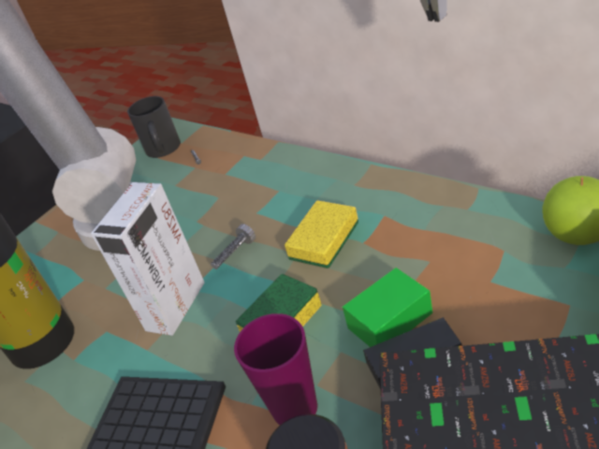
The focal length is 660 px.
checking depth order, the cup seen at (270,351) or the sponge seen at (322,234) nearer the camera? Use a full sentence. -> Checking the cup seen at (270,351) against the sponge seen at (322,234), the one with less depth is the cup.
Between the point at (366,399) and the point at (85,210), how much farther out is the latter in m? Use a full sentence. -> Seen from the camera, the point at (85,210) lies further off than the point at (366,399) by about 0.248 m.
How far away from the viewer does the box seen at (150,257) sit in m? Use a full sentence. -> Seen from the camera, the box seen at (150,257) lies at a depth of 0.767 m.
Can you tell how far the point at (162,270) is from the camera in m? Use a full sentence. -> In this image, the depth of the point at (162,270) is roughly 0.791 m.
